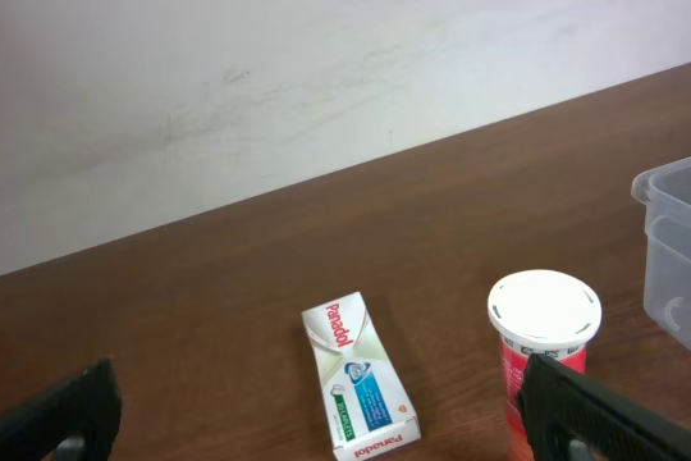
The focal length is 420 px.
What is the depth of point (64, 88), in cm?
53.5
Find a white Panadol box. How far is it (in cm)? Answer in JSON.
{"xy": [369, 409], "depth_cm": 24.7}
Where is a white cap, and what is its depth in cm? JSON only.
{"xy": [543, 302], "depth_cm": 14.3}
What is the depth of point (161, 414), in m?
0.325
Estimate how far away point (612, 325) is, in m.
0.278
